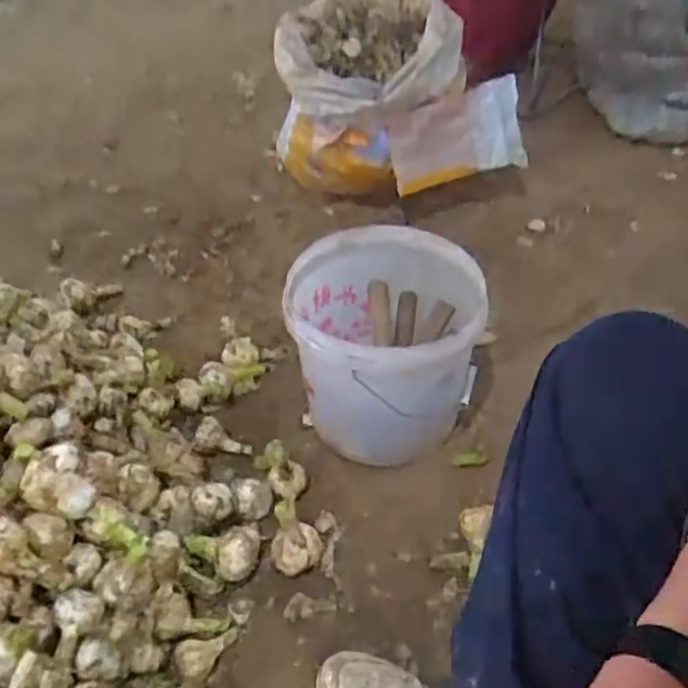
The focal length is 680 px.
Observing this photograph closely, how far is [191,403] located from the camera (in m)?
0.951

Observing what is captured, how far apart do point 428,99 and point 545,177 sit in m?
0.290

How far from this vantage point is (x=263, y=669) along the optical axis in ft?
2.321

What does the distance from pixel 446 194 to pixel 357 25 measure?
31.8cm

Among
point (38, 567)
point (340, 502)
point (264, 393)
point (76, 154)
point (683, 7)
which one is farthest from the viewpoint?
point (76, 154)

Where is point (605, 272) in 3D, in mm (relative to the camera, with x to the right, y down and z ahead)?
(439, -120, 1129)

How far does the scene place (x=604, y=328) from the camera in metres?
0.505

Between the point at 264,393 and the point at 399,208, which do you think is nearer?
the point at 264,393

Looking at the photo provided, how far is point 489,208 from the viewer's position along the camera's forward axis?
47.85 inches

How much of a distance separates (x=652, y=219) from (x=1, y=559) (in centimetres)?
112.7

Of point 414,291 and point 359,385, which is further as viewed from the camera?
point 414,291

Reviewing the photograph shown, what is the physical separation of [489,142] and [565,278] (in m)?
0.308

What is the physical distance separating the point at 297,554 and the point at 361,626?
4.18 inches

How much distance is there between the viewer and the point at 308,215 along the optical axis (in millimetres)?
1308

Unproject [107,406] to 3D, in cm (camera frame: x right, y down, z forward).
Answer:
(-31.3, 8.3, 91.2)

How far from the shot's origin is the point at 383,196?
128.8 centimetres

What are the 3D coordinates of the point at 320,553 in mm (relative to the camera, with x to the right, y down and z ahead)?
(-28, 246, 805)

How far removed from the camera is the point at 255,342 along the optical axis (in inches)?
41.25

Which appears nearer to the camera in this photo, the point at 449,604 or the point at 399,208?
the point at 449,604

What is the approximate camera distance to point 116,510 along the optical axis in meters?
0.755

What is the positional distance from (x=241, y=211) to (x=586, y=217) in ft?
2.113

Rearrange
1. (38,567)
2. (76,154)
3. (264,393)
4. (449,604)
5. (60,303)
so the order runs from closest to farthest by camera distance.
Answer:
(38,567) < (449,604) < (264,393) < (60,303) < (76,154)

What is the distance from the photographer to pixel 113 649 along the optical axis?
68.2 centimetres
